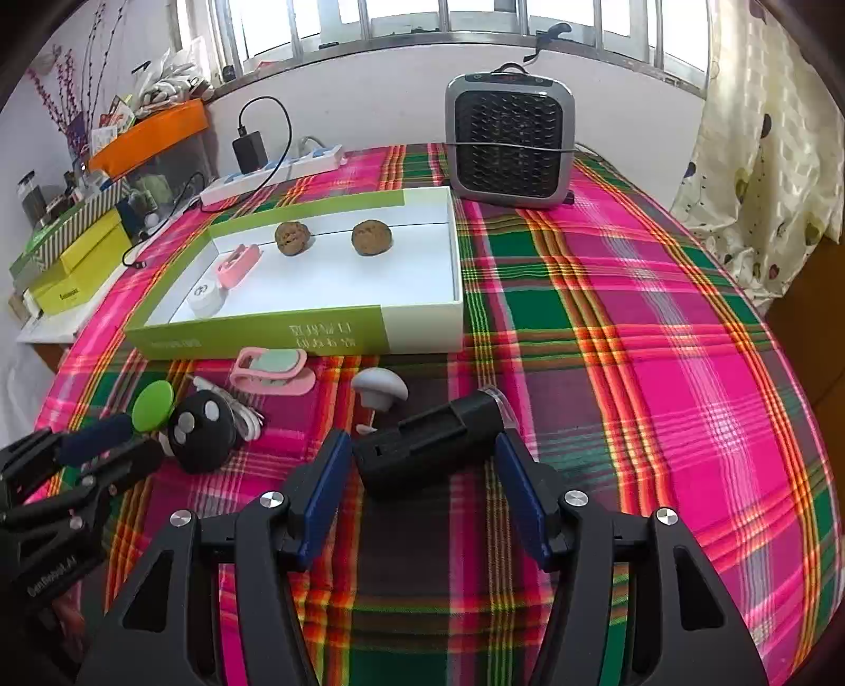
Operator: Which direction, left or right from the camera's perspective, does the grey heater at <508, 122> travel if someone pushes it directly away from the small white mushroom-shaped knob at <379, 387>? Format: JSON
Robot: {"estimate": "right"}
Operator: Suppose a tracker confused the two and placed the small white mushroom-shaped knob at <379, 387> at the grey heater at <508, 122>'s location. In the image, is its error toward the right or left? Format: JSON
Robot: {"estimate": "right"}
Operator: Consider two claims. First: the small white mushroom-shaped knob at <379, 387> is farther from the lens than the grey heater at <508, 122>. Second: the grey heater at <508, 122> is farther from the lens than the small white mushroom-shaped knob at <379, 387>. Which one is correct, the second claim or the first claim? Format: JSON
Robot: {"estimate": "the second claim"}
